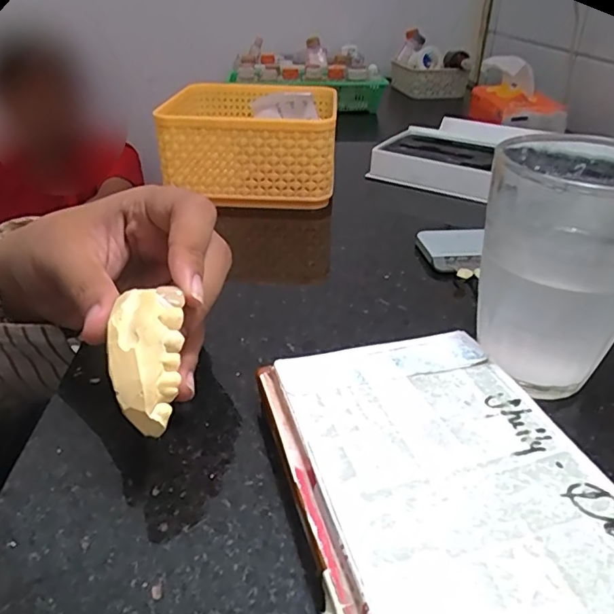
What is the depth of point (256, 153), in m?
0.39
